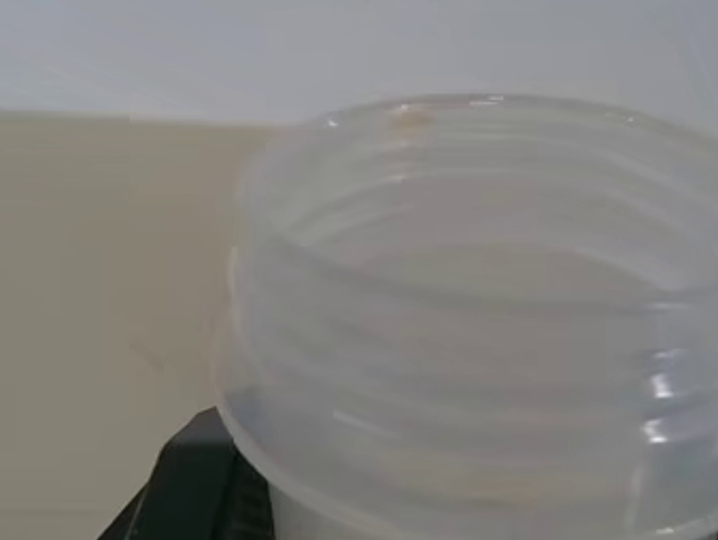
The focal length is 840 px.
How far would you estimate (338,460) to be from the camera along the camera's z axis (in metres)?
0.069

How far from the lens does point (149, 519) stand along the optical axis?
0.065 meters

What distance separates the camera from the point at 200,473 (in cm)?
6.9

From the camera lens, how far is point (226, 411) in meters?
0.076

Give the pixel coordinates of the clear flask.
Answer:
(515, 396)

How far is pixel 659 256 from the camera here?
8.3 centimetres
